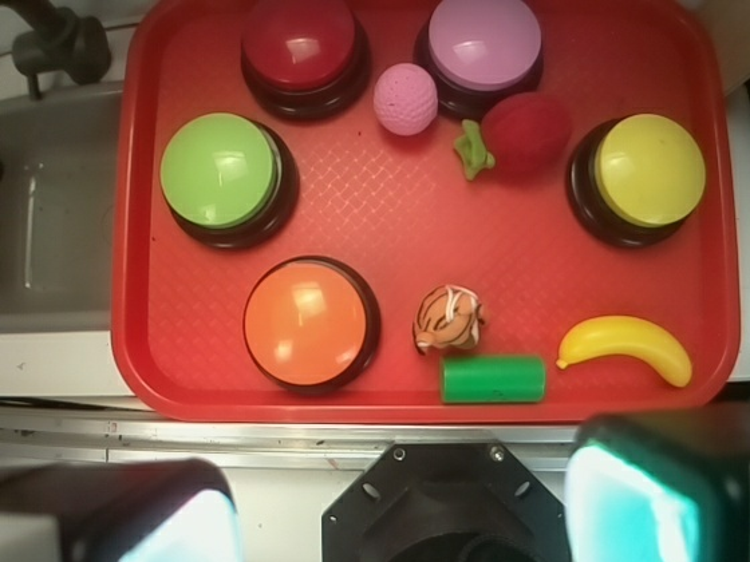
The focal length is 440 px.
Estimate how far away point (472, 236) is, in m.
0.29
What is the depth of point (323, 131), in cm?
29.1
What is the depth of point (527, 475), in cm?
26.9
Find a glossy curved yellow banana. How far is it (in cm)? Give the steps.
Position in the image: (626, 345)
Opposite edges: (563, 337), (689, 357)
Size in pixels = sqrt((689 - 563)^2 + (357 - 337)^2) = 128 px
True size: about 8.1 cm
Distance from the camera = focal length * true size / size in pixels = 440 * 8.1 / 128 = 27.8 cm
